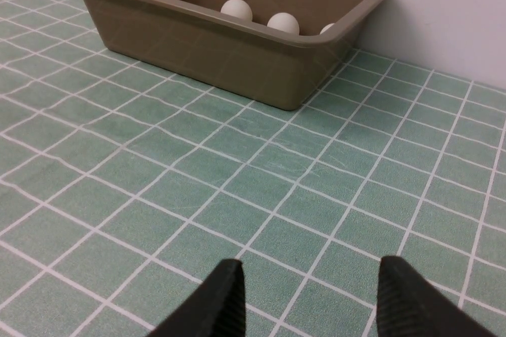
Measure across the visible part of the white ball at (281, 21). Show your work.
True size ≈ 3.5 cm
Opposite edges: (271, 18), (298, 26)
Size in the image = √((298 − 271)² + (26 − 18)²) = 28 px
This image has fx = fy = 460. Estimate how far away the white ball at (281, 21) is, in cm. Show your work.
Depth = focal length × true size / size in the image = 460 × 3.5 / 28 = 57.5 cm
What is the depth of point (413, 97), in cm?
50.6
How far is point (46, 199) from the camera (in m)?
0.333
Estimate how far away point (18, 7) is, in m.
0.592
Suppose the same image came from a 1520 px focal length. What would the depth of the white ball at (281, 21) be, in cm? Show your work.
Depth = focal length × true size / size in the image = 1520 × 3.5 / 28 = 190.0 cm
